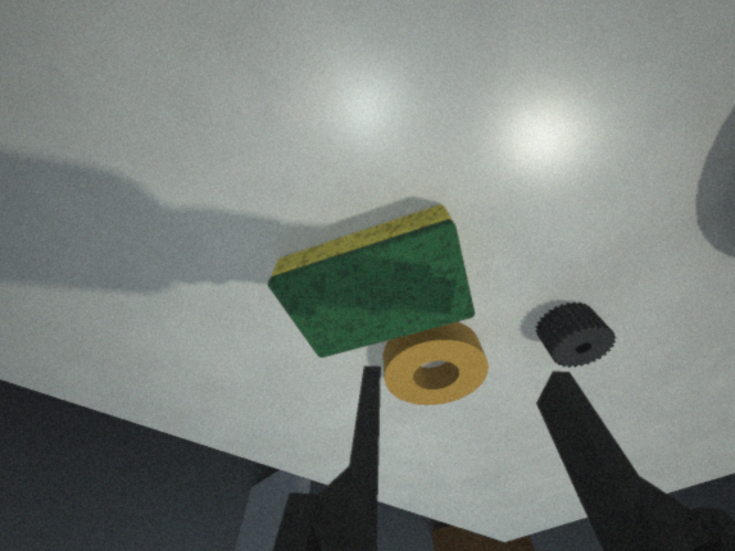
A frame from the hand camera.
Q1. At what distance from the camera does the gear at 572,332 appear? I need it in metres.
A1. 0.179

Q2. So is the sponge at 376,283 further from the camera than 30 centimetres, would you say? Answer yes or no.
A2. no

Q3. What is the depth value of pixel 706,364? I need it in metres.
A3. 0.234

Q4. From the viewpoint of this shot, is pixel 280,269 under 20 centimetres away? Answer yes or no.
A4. yes

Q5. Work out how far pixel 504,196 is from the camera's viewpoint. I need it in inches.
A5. 5.9

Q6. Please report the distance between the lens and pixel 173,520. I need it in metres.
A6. 2.091

